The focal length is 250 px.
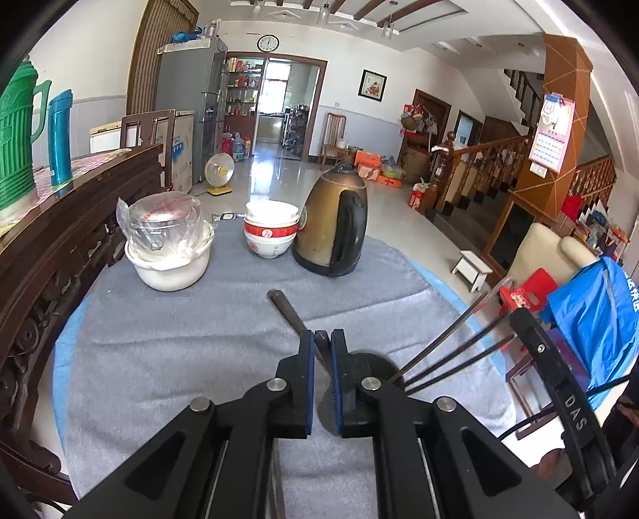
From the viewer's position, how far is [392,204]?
317.1cm

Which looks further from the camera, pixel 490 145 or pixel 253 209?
pixel 490 145

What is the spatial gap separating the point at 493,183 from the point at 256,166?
3652 millimetres

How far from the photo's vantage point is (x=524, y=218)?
1.59m

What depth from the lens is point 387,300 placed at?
0.51 meters

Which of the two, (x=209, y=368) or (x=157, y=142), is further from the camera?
(x=157, y=142)

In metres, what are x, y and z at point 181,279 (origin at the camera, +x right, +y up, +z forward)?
(-0.247, -0.009, 0.391)

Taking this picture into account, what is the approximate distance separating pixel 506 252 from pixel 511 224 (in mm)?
278

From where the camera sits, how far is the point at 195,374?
0.966 ft

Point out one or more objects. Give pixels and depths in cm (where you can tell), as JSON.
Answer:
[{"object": "grey-clothed bench", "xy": [159, 339], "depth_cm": 31.9}, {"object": "dark utensil", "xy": [288, 311]}, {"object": "kettle", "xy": [333, 223], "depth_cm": 47.1}]

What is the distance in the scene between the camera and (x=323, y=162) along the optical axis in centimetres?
416.6

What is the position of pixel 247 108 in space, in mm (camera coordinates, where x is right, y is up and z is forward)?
(-1285, 2953, 3515)

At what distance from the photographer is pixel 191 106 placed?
189.7 cm

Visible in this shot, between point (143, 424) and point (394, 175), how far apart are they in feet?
15.11

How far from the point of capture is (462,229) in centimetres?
252.3

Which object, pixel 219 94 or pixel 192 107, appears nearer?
pixel 192 107

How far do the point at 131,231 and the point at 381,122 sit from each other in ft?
16.26

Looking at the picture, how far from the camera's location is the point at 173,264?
34.6cm
